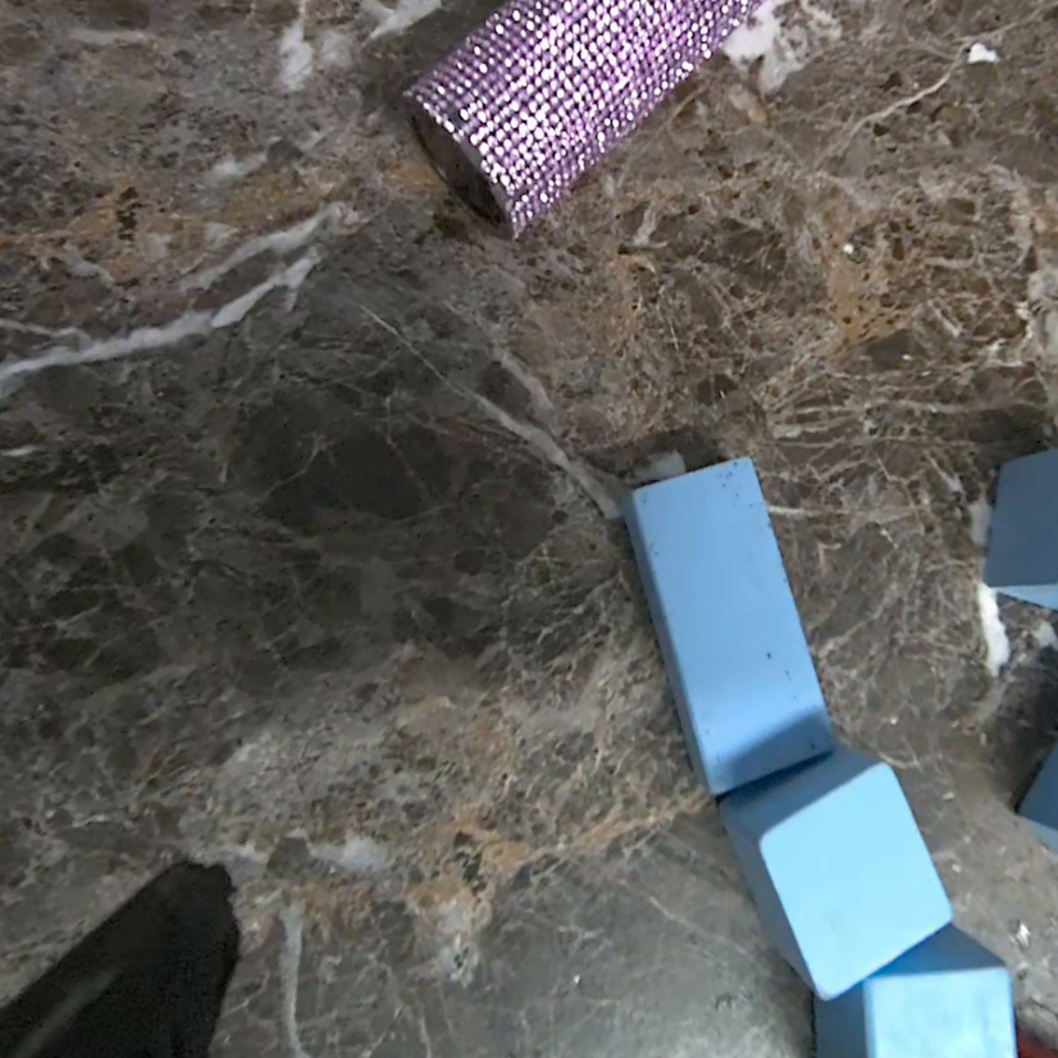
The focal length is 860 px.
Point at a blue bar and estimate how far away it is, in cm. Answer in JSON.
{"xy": [726, 619], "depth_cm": 18.1}
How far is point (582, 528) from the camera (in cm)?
19.4
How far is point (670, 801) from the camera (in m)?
0.186
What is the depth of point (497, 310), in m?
0.201
